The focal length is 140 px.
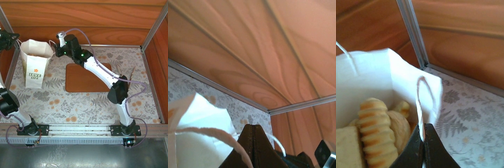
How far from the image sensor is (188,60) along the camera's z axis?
524mm

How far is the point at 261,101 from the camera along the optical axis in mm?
984

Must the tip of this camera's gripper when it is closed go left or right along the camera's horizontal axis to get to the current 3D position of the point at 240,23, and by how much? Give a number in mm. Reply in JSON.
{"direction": "left", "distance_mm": 35}

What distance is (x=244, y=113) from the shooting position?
0.796m

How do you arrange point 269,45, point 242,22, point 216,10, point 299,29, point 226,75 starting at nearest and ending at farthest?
point 216,10 < point 242,22 < point 299,29 < point 269,45 < point 226,75

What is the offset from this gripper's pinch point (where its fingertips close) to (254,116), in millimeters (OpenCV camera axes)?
(12, 172, 781)

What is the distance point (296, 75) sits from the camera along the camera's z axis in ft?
2.289

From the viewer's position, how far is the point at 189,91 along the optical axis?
0.518 metres

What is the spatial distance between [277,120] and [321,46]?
72.8 cm

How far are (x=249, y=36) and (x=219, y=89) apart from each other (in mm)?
336

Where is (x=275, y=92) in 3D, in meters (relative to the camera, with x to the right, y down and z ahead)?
(0.146, 0.054, 0.866)

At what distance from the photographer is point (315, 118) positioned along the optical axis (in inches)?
37.97

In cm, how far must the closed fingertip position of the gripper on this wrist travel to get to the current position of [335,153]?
22.9

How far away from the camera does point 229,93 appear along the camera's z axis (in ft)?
2.432

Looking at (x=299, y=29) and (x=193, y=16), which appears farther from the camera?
(x=299, y=29)

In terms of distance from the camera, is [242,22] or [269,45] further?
[269,45]

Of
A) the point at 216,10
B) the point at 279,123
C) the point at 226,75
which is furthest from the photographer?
the point at 279,123

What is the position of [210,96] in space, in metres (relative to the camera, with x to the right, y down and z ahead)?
(-0.184, 0.055, 0.608)

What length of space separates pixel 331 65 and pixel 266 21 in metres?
0.418

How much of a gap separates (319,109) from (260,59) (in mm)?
660

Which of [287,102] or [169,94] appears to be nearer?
[169,94]

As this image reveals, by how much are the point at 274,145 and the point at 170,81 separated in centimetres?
83.0

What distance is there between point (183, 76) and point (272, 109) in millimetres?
794

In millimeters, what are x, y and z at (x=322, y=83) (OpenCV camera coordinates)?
(404, -5, 786)

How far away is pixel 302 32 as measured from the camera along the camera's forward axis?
0.460 m

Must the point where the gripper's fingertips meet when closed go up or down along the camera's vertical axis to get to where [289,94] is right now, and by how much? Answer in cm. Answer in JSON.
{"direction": "down", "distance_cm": 4.1}

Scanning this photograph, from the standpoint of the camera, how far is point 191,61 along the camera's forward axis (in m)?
0.534
